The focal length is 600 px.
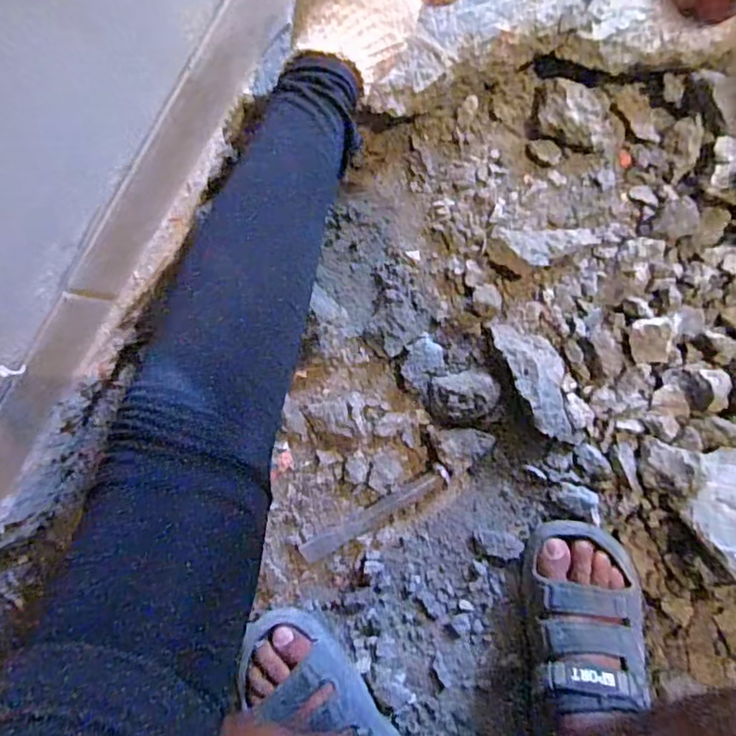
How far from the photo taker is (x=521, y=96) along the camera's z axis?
1.939 feet

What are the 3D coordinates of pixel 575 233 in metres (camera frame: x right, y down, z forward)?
(0.204, -0.133, 0.587)

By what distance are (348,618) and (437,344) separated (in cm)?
30.1

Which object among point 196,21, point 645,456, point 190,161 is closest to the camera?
point 196,21

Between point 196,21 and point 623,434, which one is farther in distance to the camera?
point 623,434

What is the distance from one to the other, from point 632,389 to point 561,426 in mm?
83

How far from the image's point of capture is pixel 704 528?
21.45 inches

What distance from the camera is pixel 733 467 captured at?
551 millimetres

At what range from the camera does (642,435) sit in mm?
606

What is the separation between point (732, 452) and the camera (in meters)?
0.561

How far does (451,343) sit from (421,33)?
28.5cm

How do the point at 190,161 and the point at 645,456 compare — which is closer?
the point at 190,161

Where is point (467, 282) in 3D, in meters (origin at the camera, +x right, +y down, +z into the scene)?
(0.100, -0.085, 0.598)

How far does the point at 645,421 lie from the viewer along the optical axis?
0.595 m

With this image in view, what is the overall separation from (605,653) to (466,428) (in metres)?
0.248

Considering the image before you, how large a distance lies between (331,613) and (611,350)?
1.301 feet

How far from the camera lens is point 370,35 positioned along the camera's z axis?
0.386m

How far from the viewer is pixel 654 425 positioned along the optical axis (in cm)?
58.9

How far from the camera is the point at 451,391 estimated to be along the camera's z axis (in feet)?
1.900

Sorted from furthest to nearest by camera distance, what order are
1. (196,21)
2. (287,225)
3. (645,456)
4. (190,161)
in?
1. (645,456)
2. (190,161)
3. (196,21)
4. (287,225)

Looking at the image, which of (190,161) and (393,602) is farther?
(393,602)

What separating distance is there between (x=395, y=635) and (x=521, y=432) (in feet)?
0.827

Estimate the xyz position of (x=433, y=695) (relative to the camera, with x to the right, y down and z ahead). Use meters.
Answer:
(0.070, 0.347, 0.631)
